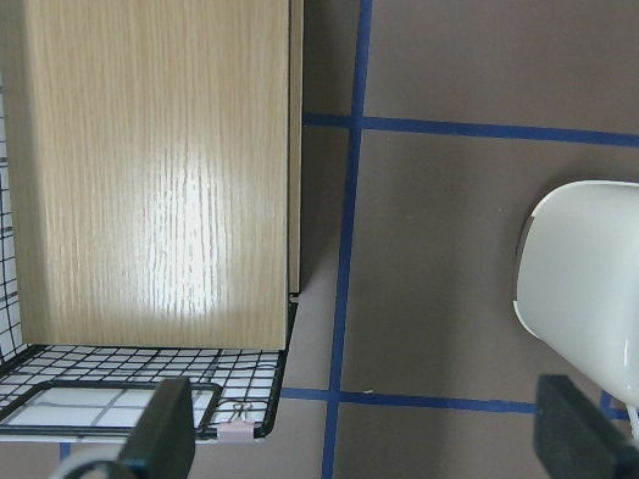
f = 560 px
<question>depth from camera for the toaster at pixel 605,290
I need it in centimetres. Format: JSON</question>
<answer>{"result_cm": 33.3}</answer>
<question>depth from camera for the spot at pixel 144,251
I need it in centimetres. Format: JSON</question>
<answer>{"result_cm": 39.5}</answer>
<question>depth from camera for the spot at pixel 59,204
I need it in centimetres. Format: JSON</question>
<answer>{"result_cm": 39.2}</answer>
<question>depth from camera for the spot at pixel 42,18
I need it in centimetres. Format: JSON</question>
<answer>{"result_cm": 37.8}</answer>
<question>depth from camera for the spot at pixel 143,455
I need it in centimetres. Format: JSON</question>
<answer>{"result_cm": 10.7}</answer>
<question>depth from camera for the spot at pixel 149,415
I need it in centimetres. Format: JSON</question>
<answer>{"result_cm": 12.3}</answer>
